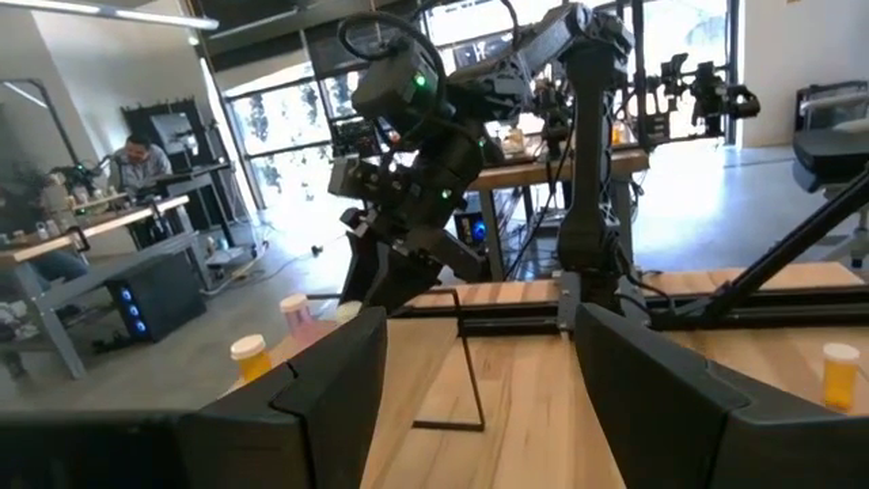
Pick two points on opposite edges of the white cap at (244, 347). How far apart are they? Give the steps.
True size ~ 2.8 cm
Opposite edges: (230, 355), (263, 339)
Apparent size = sqrt((263 - 230)**2 + (355 - 339)**2) = 37 px
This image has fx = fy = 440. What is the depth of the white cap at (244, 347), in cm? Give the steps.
Depth = focal length * true size / apparent size = 440 * 2.8 / 37 = 33.3 cm
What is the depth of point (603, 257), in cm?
59.5
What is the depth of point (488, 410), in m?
0.541
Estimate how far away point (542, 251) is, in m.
2.855
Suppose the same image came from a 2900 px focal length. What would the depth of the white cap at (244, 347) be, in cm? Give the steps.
Depth = focal length * true size / apparent size = 2900 * 2.8 / 37 = 219.5 cm
